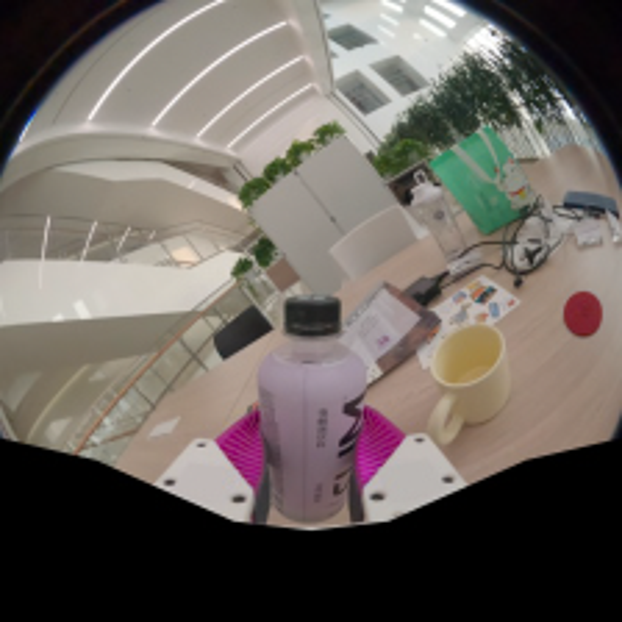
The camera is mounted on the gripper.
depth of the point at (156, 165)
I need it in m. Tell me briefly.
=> I'd say 3.43 metres.
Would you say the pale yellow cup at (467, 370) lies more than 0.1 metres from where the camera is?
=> yes
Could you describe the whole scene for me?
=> A gripper with magenta ribbed fingers is at a bottle with a black cap and pale purple contents, above a light wooden table. Around it are a mug, a red round object, a clear bottle, a green bag, some cables and printed papers. Behind the table is a bright, modern interior with railings, plants and strips of ceiling lights.
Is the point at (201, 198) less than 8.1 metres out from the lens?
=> yes
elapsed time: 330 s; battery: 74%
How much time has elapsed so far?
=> 330 seconds have elapsed.
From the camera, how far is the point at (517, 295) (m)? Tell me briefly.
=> 0.30 metres, roughly.
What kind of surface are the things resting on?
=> A light wooden table
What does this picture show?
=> It shows a wide-angle view of a gripper at a drink bottle over a cluttered table in a bright, modern building.
